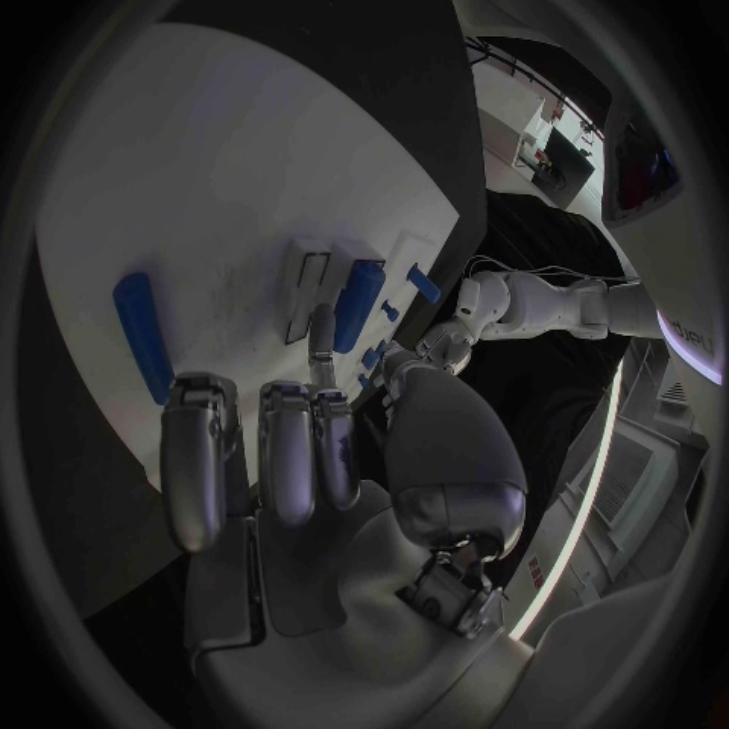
**Question:** What is the depth value of the spot at pixel <313, 278> (millimetres)? Digits only.
**Answer:** 114

**Question:** Ranking the spot at pixel <304, 327> and the spot at pixel <415, 208> by distance from the camera, which comes out farther?
**Answer:** spot at pixel <415, 208>

**Question:** Is the distance from the camera to the spot at pixel <280, 318> greater than the distance to the spot at pixel <340, 359>? Yes or no?
**Answer:** No

**Question:** Can you tell how far the spot at pixel <333, 228> is from the camera (millimetres)? Digits only.
**Answer:** 115

**Question:** Tell me how far into the scene the spot at pixel <432, 140> sits, measured from the camera. Answer in millimetres. Digits only.
**Answer:** 123

**Question:** Distance from the spot at pixel <280, 318> to the spot at pixel <340, 359> (millimetres)? Digits only.
**Answer:** 136

